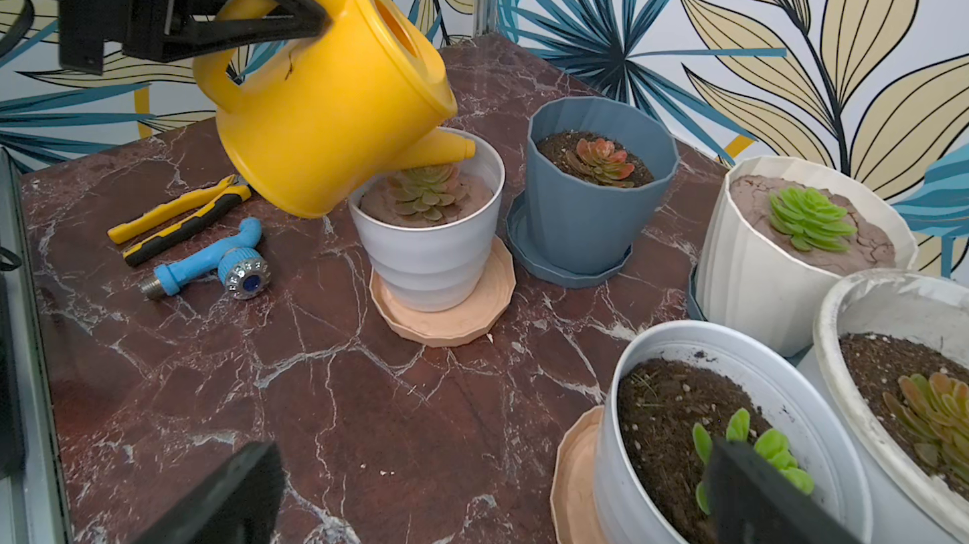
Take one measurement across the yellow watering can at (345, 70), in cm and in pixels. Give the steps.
Actual size ≈ 13.7 cm
Endpoints: (216, 122), (427, 39)
Size in the image = sqrt((427 - 216)^2 + (122 - 39)^2) = 227 px
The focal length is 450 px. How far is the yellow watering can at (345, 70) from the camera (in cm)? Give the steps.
Distance = focal length * actual size / size in the image = 450 * 13.7 / 227 = 27.2 cm
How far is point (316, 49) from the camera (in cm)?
25.1
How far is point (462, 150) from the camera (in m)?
0.34
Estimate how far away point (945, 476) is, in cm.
24.7
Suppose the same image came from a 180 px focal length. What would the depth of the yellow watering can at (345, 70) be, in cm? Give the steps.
Distance = focal length * actual size / size in the image = 180 * 13.7 / 227 = 10.9 cm
